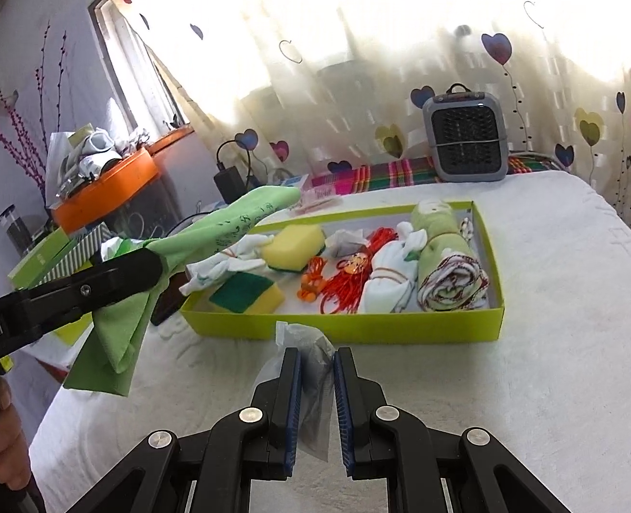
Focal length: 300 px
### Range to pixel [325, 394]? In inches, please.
4.3 in.

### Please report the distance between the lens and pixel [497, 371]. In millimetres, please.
155 mm.

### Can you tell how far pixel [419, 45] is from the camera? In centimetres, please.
38.2 cm.

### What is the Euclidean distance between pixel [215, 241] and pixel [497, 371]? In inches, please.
7.2 in.

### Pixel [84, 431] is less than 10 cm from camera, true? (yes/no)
No.

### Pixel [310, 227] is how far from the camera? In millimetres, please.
320 mm.

